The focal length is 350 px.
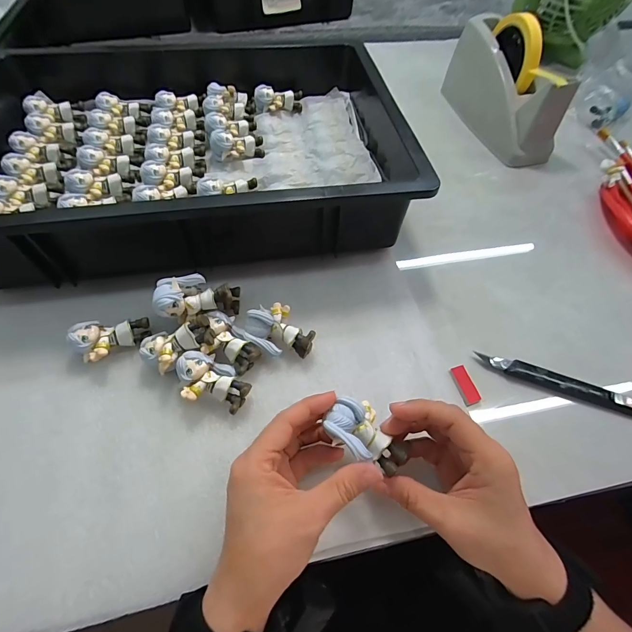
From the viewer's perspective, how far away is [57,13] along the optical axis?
0.572 meters

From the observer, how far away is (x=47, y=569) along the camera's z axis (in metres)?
0.236

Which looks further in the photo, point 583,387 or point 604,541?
point 604,541

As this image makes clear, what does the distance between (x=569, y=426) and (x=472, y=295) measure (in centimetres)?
14.7

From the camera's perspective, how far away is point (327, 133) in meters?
0.454

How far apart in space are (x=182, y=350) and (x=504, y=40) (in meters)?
0.571

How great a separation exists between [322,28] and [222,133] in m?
0.482

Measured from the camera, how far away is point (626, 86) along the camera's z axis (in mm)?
585

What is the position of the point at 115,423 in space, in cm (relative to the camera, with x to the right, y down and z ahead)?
(-16.1, 8.6, 28.9)

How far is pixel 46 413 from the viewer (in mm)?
290

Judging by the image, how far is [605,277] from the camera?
391mm

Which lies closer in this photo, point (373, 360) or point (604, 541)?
point (373, 360)

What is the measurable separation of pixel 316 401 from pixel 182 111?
0.404m

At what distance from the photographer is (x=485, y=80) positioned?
49.4 cm

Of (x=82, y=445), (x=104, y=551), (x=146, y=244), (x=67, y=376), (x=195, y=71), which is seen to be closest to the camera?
(x=104, y=551)

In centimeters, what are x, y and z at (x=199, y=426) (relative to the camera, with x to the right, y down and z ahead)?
(-9.4, 8.9, 28.9)

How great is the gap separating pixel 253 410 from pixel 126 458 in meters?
0.100

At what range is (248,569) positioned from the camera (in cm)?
19.5

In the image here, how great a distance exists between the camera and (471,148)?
19.98 inches

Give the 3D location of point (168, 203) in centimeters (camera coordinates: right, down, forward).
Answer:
(-14.9, -11.3, 36.1)

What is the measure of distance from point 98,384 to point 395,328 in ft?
0.877

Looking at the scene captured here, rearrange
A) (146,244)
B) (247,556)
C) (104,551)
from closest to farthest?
(247,556) → (104,551) → (146,244)

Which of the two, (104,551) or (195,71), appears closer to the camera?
(104,551)
